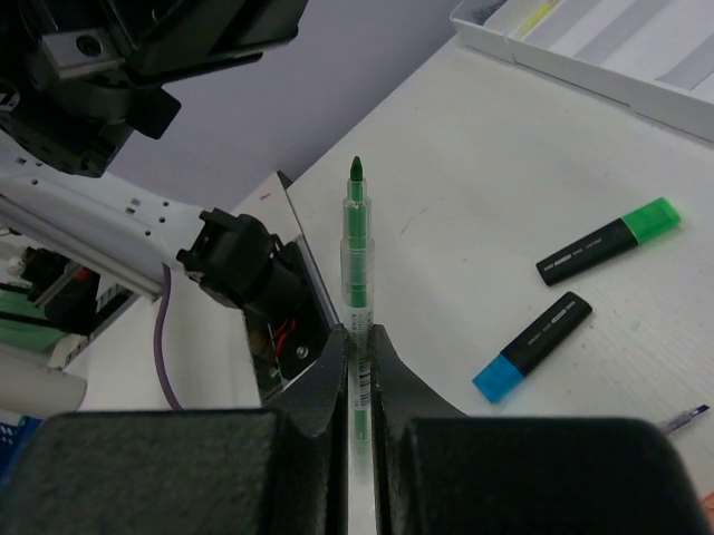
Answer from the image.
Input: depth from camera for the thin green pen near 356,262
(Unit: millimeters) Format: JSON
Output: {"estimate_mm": 128}
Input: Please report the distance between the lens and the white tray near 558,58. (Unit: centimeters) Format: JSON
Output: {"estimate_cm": 44.2}
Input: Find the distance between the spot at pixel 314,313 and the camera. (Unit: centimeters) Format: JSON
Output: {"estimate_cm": 49.7}
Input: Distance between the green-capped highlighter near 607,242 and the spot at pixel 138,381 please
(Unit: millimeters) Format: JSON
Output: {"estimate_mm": 660}
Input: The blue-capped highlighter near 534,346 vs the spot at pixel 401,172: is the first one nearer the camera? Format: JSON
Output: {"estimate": true}
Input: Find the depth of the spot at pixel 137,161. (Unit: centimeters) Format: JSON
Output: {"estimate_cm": 65.7}
